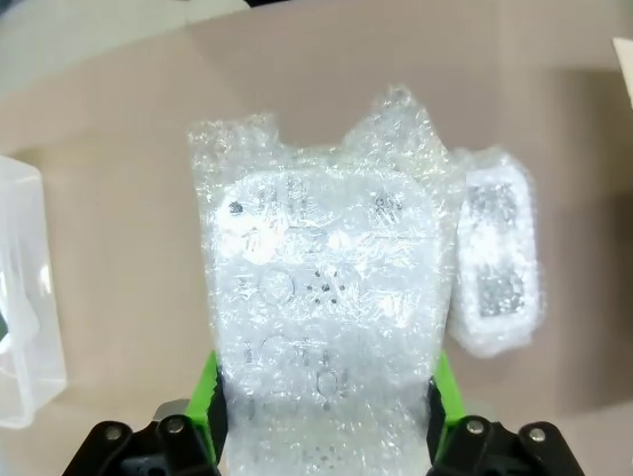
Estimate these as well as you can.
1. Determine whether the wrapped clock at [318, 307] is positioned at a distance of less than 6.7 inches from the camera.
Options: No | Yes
Yes
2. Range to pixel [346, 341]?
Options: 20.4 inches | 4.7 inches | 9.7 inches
4.7 inches
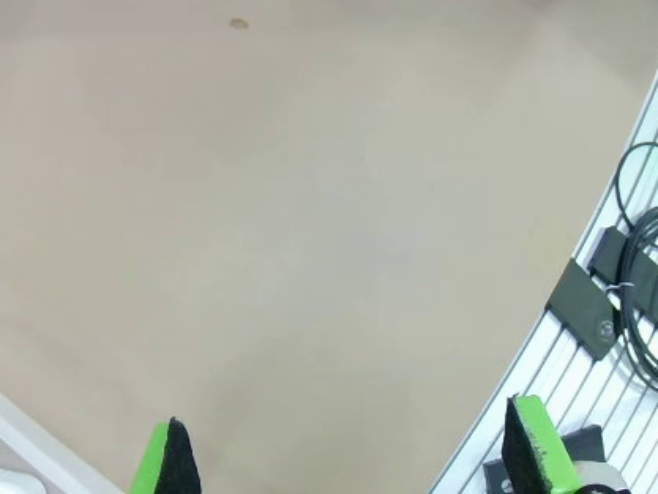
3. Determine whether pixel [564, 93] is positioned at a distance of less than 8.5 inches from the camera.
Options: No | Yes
No
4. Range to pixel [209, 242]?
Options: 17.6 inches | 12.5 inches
17.6 inches
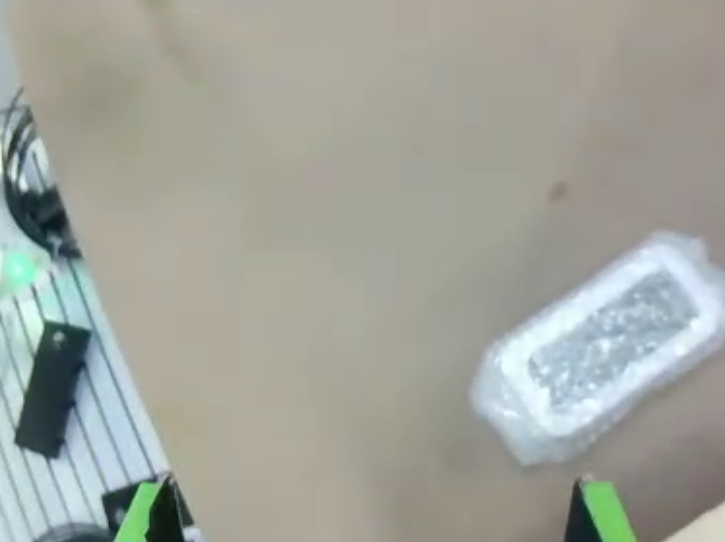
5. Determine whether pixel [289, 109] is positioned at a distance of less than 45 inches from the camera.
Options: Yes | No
Yes
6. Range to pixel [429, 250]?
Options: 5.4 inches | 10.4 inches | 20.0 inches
20.0 inches
